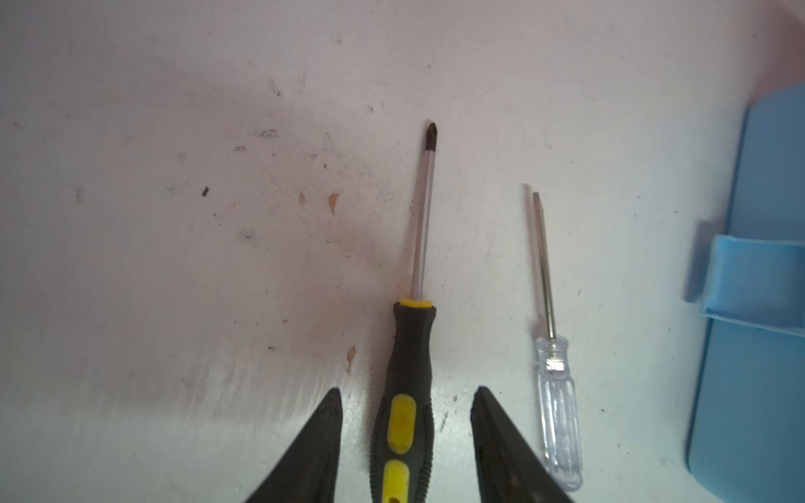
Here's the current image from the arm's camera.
- I want to touch the ribbed black-yellow screwdriver near (411, 340). How should I move, in my own frame? A rough figure will do.
- right: 4mm, up: 3mm, forward: 27mm
